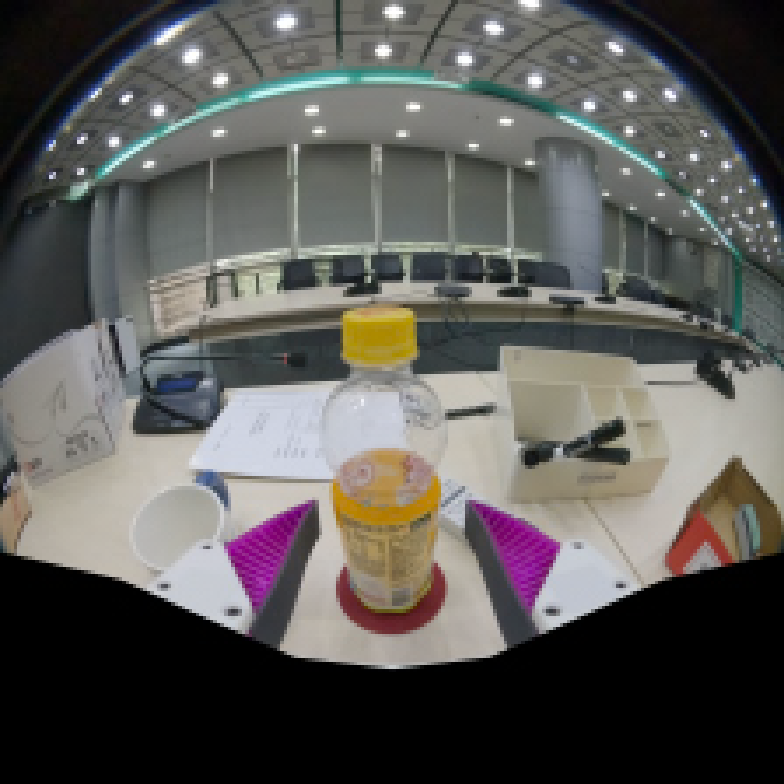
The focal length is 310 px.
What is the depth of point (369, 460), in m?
0.125
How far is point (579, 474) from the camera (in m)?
0.267
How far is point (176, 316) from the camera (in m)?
4.145
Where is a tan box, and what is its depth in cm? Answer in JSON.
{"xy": [544, 397], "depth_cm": 33.8}
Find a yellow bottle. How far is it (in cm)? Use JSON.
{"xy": [383, 432], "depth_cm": 12.3}
